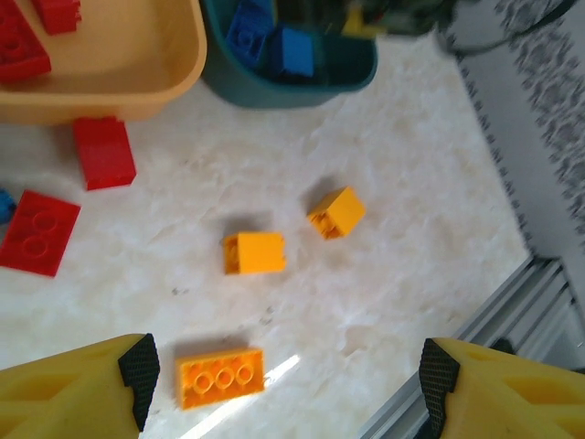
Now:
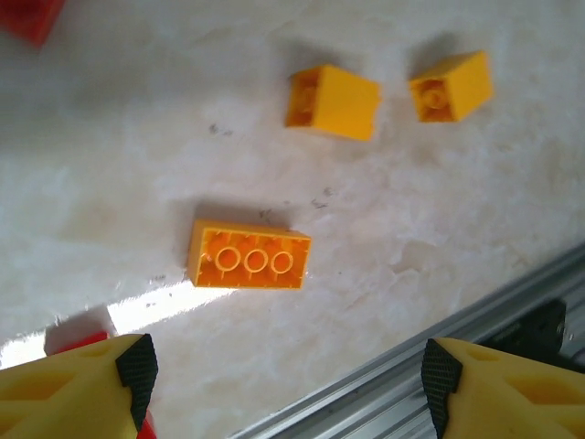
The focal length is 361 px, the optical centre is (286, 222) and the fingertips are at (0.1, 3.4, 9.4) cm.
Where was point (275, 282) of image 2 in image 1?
[244, 390]
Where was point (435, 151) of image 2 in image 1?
[344, 255]
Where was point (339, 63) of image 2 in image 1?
[253, 222]
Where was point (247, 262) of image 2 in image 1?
[218, 381]
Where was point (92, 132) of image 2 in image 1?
[92, 317]
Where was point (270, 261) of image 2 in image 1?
[235, 375]
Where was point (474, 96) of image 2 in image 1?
[354, 216]
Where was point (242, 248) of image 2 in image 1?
[212, 371]
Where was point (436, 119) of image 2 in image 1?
[333, 236]
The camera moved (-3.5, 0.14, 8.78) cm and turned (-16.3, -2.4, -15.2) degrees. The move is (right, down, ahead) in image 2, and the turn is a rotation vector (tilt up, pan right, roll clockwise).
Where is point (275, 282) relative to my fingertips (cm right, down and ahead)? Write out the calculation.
In image 1: (244, 390)
Lens distortion: small
With the camera's turn undone = (244, 390) rotated by (16.3, 2.4, 15.2) degrees = (236, 264)
Disparity in x = 236 - 275 = -39 px
Pixels from centre = 236 - 286 = -50 px
Depth = (focal length × move right - pixels from centre × move ahead) / disparity = (361 × (-3.5) - (-50) × 8.78) / (-39) = (-1263.5 - (-439)) / (-39) = -824.5 / (-39) = 21.1 cm
Right of the camera = (x - centre x) × depth / focal length = (275 - 286) × 21.1 / 361 = -0.6 cm
Down from the camera = (y - centre y) × depth / focal length = (282 - 222) × 21.1 / 361 = 3.5 cm
Offset = (right, down, depth) - fingertips = (-0.6, 3.5, 21.1) - (0.1, 3.4, 9.4) = (-0.7, 0.1, 11.7) cm
Between the fingers? no
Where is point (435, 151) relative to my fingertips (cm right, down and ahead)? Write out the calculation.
In image 1: (344, 255)
Lens distortion: small
With the camera's turn undone = (344, 255) rotated by (16.3, 2.4, 15.2) degrees = (363, 169)
Disparity in x = 363 - 435 = -72 px
Pixels from centre = 363 - 286 = 77 px
Depth = (focal length × move right - pixels from centre × move ahead) / disparity = (361 × (-3.5) - 77 × 8.78) / (-72) = (-1263.5 - 676.06) / (-72) = -1939.56 / (-72) = 26.9 cm
Right of the camera = (x - centre x) × depth / focal length = (435 - 286) × 26.9 / 361 = 11.1 cm
Down from the camera = (y - centre y) × depth / focal length = (151 - 222) × 26.9 / 361 = -5.3 cm
Offset = (right, down, depth) - fingertips = (11.1, -5.3, 26.9) - (0.1, 3.4, 9.4) = (11.0, -8.7, 17.5) cm
Between the fingers? no
